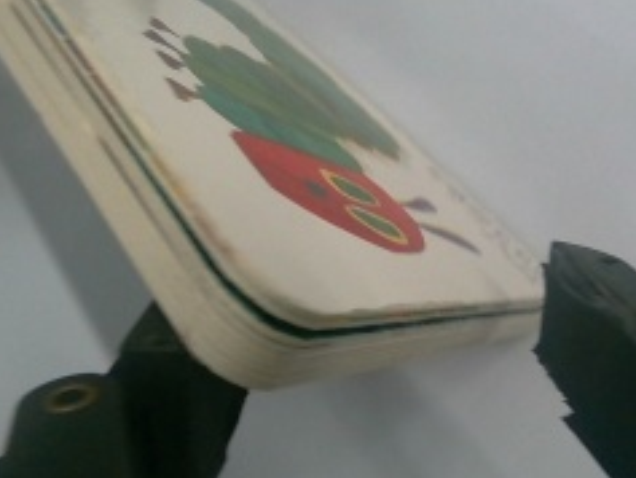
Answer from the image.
[request] What's the length of the vector from the spot at pixel <95, 55> to the spot at pixel <454, 17>? Give it in m. A rough figure will do. Return JSON.
[reply] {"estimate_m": 0.18}
[request] Depth to the spot at pixel <530, 103>, please. Give it in m. A rough figure will do. Return JSON.
[reply] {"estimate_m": 0.21}
[request] Please determine how far apart the spot at pixel <530, 103> and the spot at pixel <95, 259> are. Give it in m. A rough figure will do. Return JSON.
[reply] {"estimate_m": 0.16}
[request] Compute the depth of the spot at pixel <186, 267> in camera coordinates. Give it in m. A rough figure will do. Return JSON.
[reply] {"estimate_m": 0.07}
[request] From the camera's viewpoint, is the spot at pixel <454, 17> closer in than the spot at pixel <562, 283>? Return JSON.
[reply] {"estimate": false}
[request] Which is nearest the camera out of the spot at pixel <197, 194> and the spot at pixel <95, 259>? Return JSON.
[reply] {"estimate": "spot at pixel <197, 194>"}
[request] Give the 3D distance separating the spot at pixel <186, 267> and the spot at pixel <197, 194>. Give it in m. A rough figure will do. Return JSON.
[reply] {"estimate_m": 0.01}
[request] Estimate depth: the spot at pixel <95, 55>. Give it in m. A rough figure will do. Return JSON.
[reply] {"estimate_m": 0.09}
